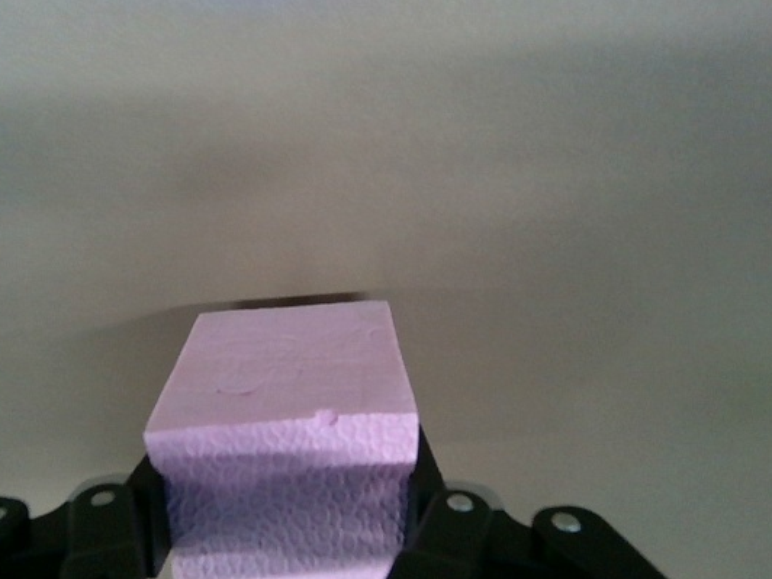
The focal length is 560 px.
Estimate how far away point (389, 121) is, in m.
0.16
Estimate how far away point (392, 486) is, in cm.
12.4
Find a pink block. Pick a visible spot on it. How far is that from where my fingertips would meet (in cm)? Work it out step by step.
Where the fingertips would meet: pixel (295, 465), depth ≈ 16.4 cm
Pink block: pixel (283, 428), depth ≈ 11.9 cm
Forward = object depth - fingertip depth = 11.9 - 16.4 = -4.5 cm
Right of the fingertips ≈ 0.0 cm
Down from the fingertips ≈ -2.5 cm
Distance = √(forward² + right² + down²) = √((-4.5)² + 0.0² + (-2.5)²) = 5.1 cm
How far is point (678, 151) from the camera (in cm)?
17.3
